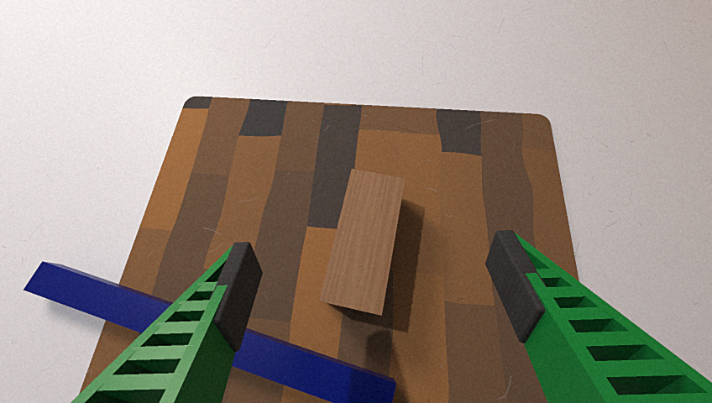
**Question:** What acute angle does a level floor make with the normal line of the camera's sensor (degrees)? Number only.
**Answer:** 69

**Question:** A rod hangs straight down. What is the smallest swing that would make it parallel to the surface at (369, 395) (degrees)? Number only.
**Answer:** 90

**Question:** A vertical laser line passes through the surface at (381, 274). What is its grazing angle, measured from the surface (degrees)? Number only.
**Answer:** 90

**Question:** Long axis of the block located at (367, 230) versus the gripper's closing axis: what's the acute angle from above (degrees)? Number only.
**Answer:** 76

